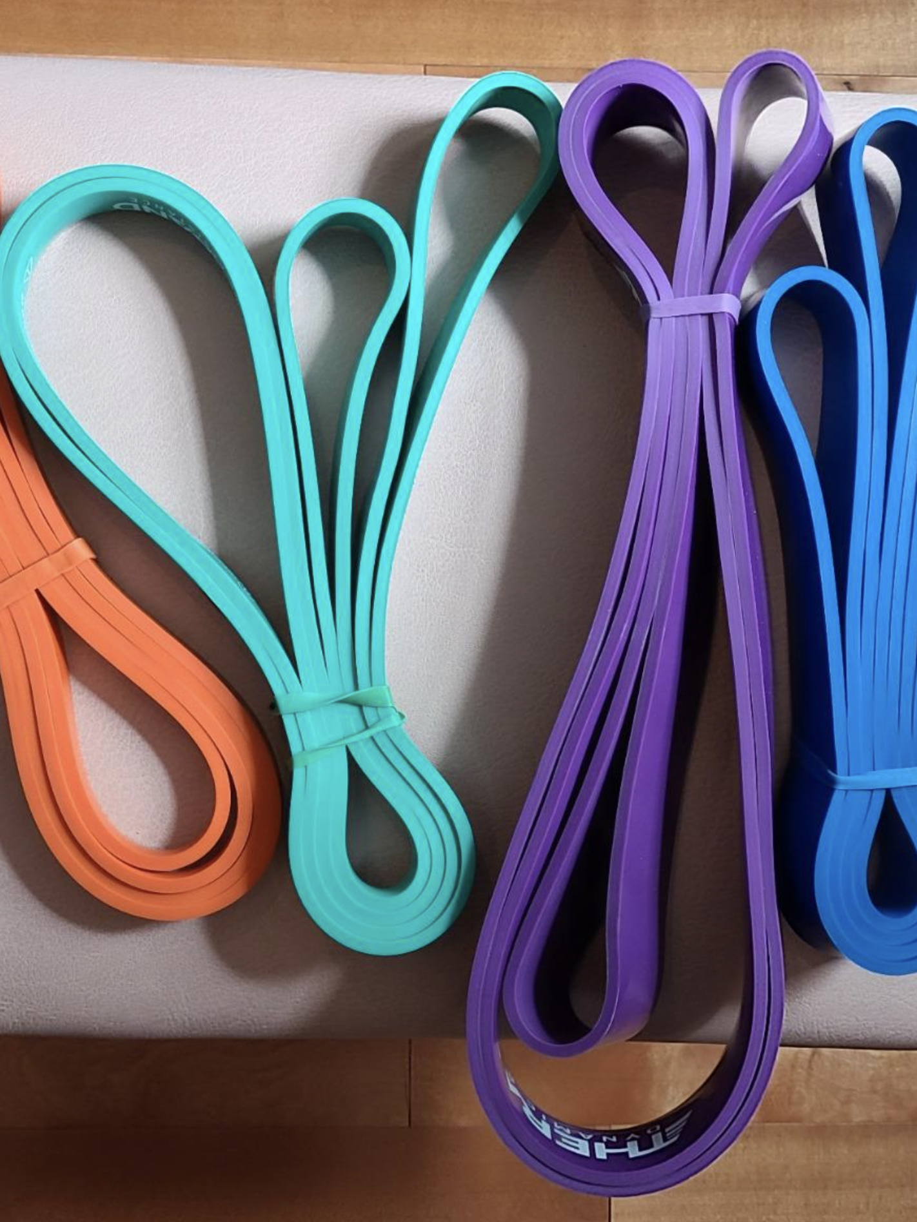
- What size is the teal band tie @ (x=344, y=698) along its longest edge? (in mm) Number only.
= 40
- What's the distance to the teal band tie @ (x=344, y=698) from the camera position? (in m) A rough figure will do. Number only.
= 0.55
